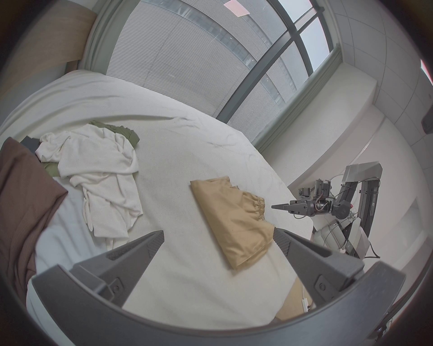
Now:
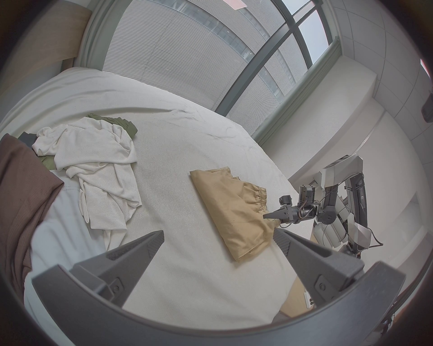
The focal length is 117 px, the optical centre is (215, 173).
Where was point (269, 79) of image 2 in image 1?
[271, 86]
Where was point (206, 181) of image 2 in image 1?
[205, 191]
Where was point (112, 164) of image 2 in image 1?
[115, 174]
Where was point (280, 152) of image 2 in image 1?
[279, 160]
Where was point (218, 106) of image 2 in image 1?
[220, 113]
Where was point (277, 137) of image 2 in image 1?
[277, 144]
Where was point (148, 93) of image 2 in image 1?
[150, 99]
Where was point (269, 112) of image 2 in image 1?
[269, 119]
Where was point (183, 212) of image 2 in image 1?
[182, 221]
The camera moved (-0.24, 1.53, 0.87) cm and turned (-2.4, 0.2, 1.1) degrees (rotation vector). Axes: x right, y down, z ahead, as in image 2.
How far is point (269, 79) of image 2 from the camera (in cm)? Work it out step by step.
Same point in image 1: (271, 86)
Lens distortion: too large to triangulate
Depth by eye ≈ 115.1 cm
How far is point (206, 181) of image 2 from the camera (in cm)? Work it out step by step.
Same point in image 1: (205, 191)
Lens distortion: small
Corrected for the turn = (205, 191) rotated by (2.4, -0.2, -1.1) degrees = (205, 186)
Shift in y = 186 - 181 = 5 px, too small to triangulate
Depth by eye ≈ 31.4 cm
